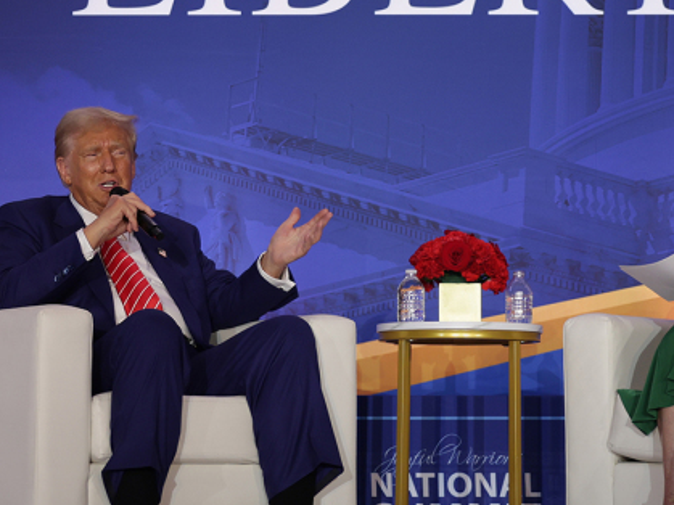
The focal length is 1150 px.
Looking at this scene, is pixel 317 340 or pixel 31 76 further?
pixel 31 76

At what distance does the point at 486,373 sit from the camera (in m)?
3.74

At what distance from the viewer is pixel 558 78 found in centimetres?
384

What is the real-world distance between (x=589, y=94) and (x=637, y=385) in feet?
4.43

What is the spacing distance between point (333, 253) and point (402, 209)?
273mm

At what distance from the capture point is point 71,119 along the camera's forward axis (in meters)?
3.13

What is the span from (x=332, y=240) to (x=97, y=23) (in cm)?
110

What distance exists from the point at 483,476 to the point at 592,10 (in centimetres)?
160

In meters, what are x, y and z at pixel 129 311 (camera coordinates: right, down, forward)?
(-0.52, 0.15, 2.94)

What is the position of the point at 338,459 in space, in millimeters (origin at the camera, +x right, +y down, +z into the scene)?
(4, 476, 2661)

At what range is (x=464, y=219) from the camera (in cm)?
382

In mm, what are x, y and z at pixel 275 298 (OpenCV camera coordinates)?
(-157, 119, 2999)

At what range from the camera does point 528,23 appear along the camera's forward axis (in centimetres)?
387

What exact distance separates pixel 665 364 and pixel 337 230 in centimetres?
156

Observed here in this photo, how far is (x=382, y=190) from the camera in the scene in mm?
3875

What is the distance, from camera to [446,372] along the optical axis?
376cm

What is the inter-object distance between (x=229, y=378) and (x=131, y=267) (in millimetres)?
430

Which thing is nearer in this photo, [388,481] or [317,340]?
[317,340]

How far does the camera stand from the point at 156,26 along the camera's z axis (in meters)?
3.99

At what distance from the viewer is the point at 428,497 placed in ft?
11.7

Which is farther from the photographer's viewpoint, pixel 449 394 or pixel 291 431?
pixel 449 394
